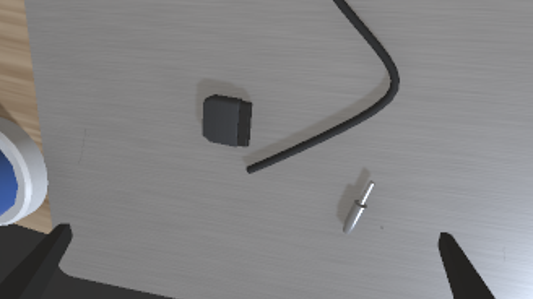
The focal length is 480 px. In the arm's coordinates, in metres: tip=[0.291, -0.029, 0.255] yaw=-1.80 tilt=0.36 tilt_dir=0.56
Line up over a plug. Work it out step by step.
Plug: at (356, 210)
Going straight down, the gripper lands at: (354, 95)
Error right in the picture ≈ 0.008 m
Error up in the picture ≈ -0.075 m
Picture right, in the arm's axes = (cos(yaw), sin(yaw)) = (cos(-1.80), sin(-1.80)) = (-0.227, -0.974)
Picture up, in the arm's axes = (-sin(yaw), cos(yaw)) = (0.974, -0.227)
Move = error right · picture right + error up · picture up = 0.008 · (-0.227, -0.974) + (-0.075) · (0.974, -0.227) = (-0.075, 0.009) m
New position = tip + move = (0.291, -0.029) + (-0.075, 0.009) = (0.216, -0.020) m
Distance to move = √((-0.075)² + 0.009²) = 0.076 m
Lined up before the move (within 0.02 m)? 0.076 ≥ 0.02, so no
